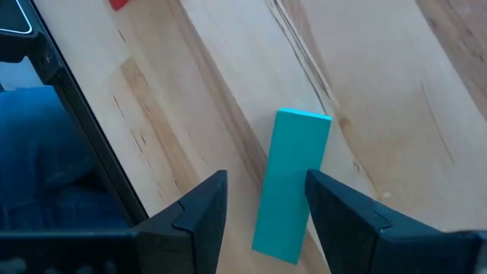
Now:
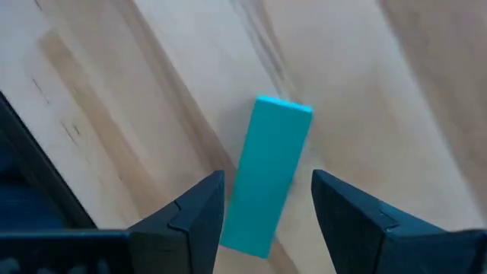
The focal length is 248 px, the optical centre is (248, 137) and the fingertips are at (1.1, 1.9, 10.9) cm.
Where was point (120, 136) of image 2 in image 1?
[178, 145]
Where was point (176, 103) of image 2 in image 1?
[226, 114]
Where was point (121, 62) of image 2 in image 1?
[182, 80]
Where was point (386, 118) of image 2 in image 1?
[434, 132]
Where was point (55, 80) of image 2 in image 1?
[129, 97]
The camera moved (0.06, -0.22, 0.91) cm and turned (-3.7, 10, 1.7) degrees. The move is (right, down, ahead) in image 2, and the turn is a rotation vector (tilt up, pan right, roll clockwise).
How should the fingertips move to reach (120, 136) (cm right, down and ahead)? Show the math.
Same point in image 1: (178, 145)
Lens distortion: small
Without the rotation = (178, 145) rotated by (3.7, -10, -1.7) degrees = (128, 132)
Parallax in x = 128 - 120 = 8 px, too small to triangulate
Depth by eye ~ 13.2 cm
Right of the camera = (x - centre x) * depth / focal length = (120 - 248) * 13.2 / 248 = -6.8 cm
Down from the camera = (y - centre y) * depth / focal length = (136 - 137) * 13.2 / 248 = -0.1 cm
From the fingertips = (right, down, depth) - fingertips = (-6.8, -0.1, 13.2) - (1.1, 1.9, 10.9) = (-7.9, -2.0, 2.3) cm
Would the fingertips close on that exact spot? no
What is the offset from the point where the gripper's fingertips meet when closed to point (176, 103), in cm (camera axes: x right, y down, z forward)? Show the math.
Same point in image 1: (226, 114)
Lens distortion: small
Without the rotation = (226, 114) rotated by (3.7, -10, -1.7) degrees = (180, 98)
Parallax in y = 98 - 103 = -5 px, too small to triangulate
Depth by eye ~ 12.2 cm
Right of the camera = (x - centre x) * depth / focal length = (176 - 248) * 12.2 / 248 = -3.5 cm
Down from the camera = (y - centre y) * depth / focal length = (103 - 137) * 12.2 / 248 = -1.7 cm
From the fingertips = (right, down, depth) - fingertips = (-3.5, -1.7, 12.2) - (1.1, 1.9, 10.9) = (-4.6, -3.6, 1.3) cm
Would the fingertips close on that exact spot? no
